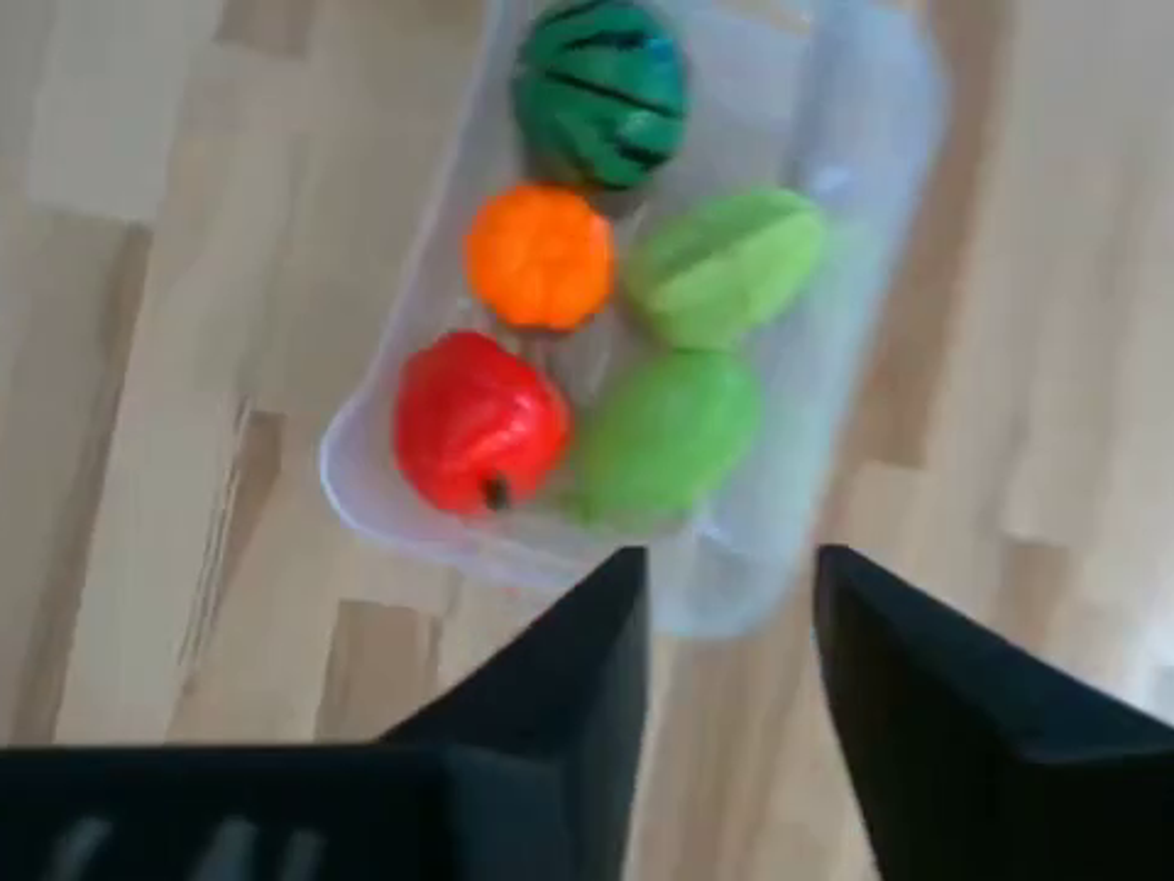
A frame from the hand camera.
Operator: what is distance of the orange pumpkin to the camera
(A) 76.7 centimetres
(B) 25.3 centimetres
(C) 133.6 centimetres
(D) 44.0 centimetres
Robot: B
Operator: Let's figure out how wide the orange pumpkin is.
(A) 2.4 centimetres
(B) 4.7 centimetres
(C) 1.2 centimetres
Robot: B
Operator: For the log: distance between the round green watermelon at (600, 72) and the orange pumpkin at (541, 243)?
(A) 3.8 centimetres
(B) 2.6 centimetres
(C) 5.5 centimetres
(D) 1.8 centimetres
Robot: C
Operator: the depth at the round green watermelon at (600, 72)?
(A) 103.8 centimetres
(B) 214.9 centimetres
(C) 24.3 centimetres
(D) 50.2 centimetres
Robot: C
